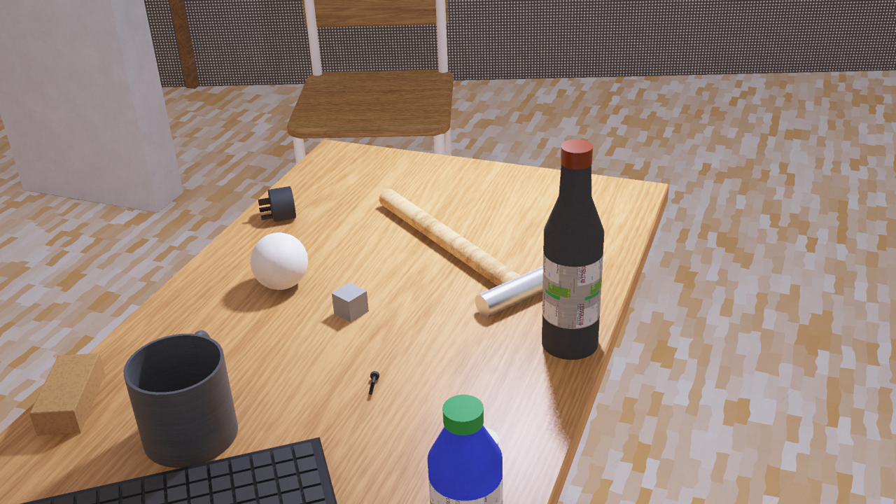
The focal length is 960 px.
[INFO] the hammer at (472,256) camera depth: 1.14 m
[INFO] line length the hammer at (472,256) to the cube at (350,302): 0.17 m
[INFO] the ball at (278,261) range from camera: 1.09 m
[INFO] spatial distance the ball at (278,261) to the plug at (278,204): 0.17 m
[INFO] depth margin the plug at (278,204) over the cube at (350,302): 0.19 m
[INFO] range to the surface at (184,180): 3.35 m
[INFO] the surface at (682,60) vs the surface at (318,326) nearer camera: the surface at (318,326)
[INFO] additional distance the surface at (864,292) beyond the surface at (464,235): 1.39 m
